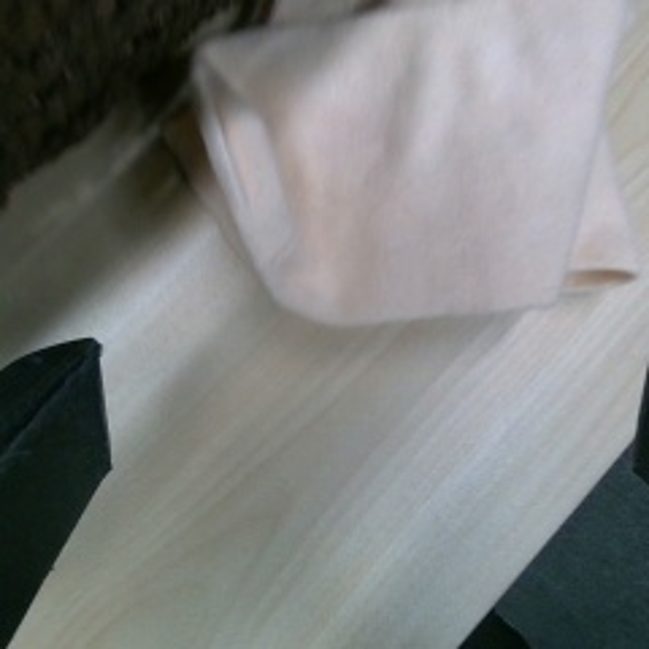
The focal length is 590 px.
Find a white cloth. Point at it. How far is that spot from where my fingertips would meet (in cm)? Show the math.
Where the fingertips would meet: at (367, 358), depth ~ 11.2 cm
White cloth: at (404, 117), depth ~ 14.4 cm
Ahead = object depth - fingertip depth = 14.4 - 11.2 = 3.2 cm
Right of the fingertips ~ 1.2 cm
Down from the fingertips ~ -5.7 cm
Straight-line distance = sqrt(ahead**2 + right**2 + down**2) = sqrt(3.2**2 + 1.2**2 + (-5.7)**2) = 6.6 cm
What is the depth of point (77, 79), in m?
0.126
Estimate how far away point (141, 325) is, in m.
0.155
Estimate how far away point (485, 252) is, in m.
0.144
